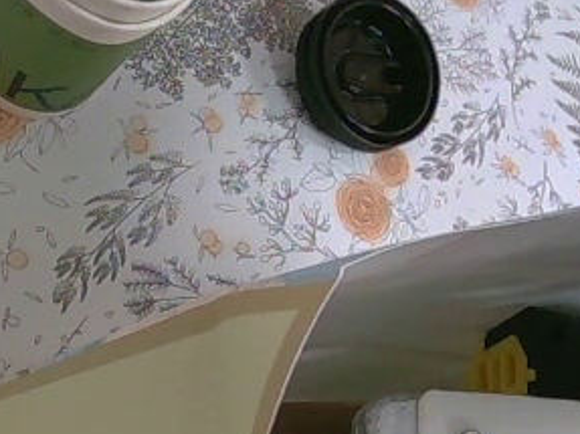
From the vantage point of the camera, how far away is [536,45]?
2.026 ft

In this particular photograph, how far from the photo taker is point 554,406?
0.171 metres

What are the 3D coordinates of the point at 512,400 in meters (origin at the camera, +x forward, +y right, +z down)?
(0.170, 0.047, 0.039)

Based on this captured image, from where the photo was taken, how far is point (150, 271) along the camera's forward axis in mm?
379

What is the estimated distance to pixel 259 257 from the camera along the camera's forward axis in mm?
417

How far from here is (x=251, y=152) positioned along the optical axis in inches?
17.21

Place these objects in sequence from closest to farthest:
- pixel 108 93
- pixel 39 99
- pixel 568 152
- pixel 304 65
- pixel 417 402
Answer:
pixel 417 402 < pixel 39 99 < pixel 108 93 < pixel 304 65 < pixel 568 152

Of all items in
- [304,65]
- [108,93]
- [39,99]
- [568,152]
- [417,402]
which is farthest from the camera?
[568,152]

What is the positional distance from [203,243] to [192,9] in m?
0.139

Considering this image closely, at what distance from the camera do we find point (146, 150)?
400mm

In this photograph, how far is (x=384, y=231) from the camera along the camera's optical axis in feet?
1.550

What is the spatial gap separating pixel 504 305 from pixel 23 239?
21.9 cm

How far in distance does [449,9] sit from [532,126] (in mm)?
102

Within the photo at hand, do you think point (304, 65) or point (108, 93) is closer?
point (108, 93)

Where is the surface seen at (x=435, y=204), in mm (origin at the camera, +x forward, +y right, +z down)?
(503, 90, -7)

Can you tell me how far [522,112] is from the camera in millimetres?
582

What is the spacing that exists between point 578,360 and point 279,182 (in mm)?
246

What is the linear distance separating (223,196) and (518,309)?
0.215 metres

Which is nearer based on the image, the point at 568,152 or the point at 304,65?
the point at 304,65

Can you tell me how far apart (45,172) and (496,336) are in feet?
0.736

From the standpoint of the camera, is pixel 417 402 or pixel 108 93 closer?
pixel 417 402

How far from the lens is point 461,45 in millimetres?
568

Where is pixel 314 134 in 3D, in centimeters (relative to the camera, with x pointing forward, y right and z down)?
(46.6, 1.3, -4.8)
